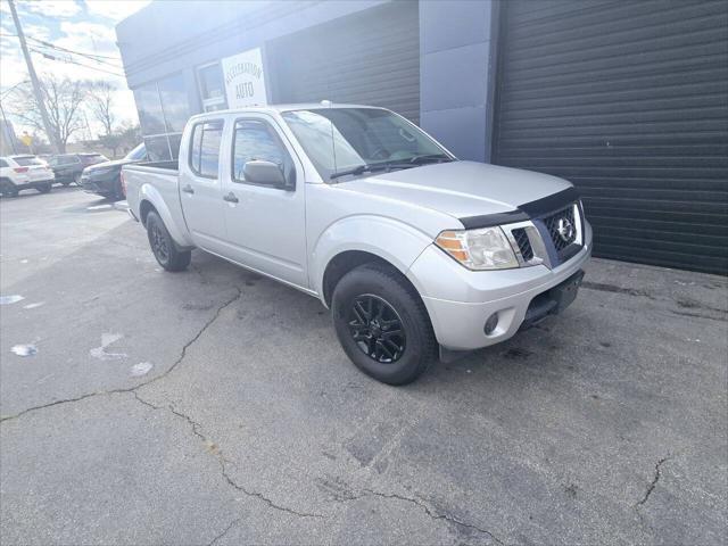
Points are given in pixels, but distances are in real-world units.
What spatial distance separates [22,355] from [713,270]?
684 cm

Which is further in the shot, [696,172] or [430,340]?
[696,172]

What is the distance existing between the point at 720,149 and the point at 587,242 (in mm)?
2562

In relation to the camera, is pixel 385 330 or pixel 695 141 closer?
pixel 385 330

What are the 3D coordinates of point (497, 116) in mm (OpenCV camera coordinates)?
(1805, -2112, 5648)

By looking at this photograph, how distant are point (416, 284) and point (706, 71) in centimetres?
408

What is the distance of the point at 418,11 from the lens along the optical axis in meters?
6.11

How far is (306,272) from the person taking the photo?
3.22 metres

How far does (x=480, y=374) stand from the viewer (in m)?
2.95

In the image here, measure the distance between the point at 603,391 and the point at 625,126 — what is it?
341cm

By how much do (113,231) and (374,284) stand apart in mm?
8132

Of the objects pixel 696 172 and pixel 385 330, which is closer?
pixel 385 330

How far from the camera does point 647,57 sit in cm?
440

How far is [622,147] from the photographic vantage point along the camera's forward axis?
187 inches

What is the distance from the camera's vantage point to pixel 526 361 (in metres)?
3.07

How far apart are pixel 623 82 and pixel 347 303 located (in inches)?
163

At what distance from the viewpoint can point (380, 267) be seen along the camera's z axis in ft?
8.69

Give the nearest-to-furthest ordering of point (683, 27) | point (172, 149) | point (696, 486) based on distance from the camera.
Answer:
point (696, 486), point (683, 27), point (172, 149)

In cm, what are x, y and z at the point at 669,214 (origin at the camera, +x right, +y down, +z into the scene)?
(338, -65, 462)

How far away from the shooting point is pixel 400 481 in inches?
83.4

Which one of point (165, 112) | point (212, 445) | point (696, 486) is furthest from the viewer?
point (165, 112)

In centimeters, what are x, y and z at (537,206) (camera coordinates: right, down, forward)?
(105, -40, 252)

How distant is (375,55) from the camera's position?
688cm
